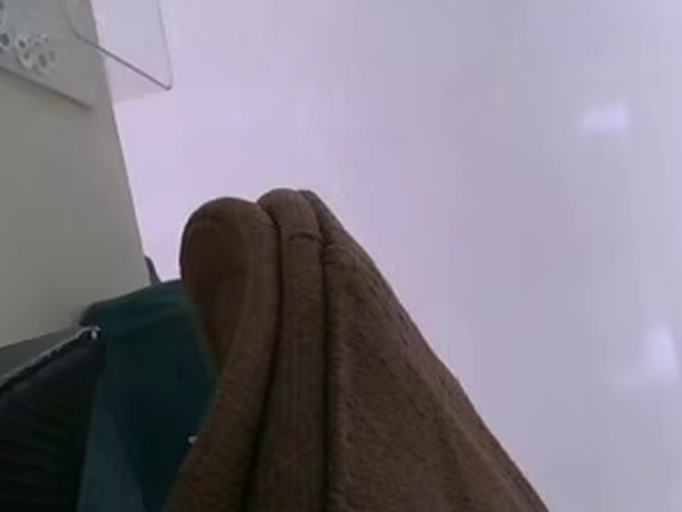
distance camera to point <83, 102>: 22.9 in
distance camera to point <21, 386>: 3.0 in
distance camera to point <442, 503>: 3.6 in
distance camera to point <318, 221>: 4.5 in
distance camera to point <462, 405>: 4.2 in
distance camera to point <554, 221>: 32.5 in
